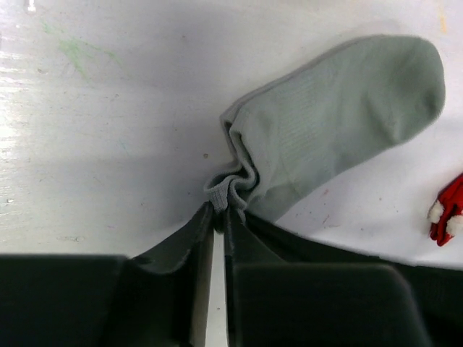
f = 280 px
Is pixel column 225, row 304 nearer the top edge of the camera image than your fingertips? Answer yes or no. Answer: No.
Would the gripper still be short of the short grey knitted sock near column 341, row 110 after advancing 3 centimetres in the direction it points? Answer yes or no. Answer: Yes.
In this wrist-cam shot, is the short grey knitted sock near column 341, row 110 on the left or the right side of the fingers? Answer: Right.
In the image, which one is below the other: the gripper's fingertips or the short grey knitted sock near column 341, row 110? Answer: The gripper's fingertips.
